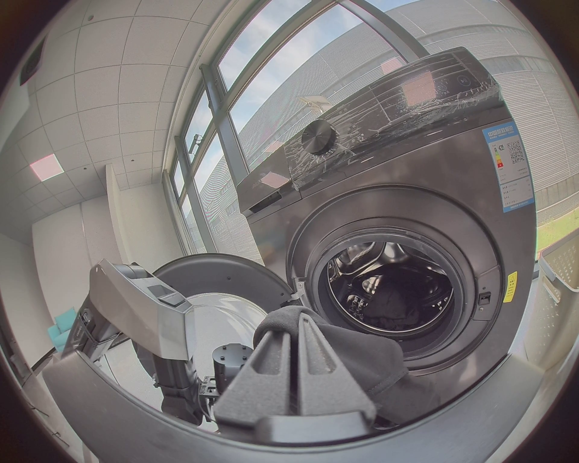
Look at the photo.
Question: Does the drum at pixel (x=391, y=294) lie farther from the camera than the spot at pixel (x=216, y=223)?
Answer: no

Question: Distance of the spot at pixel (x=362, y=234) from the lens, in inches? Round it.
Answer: about 10 in

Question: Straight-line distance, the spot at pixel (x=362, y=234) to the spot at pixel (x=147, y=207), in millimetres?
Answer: about 4133 mm

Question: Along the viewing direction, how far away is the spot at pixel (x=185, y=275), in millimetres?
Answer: about 283 mm

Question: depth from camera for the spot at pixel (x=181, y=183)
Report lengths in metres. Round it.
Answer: about 2.70 m

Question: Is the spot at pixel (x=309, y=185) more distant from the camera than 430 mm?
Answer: no

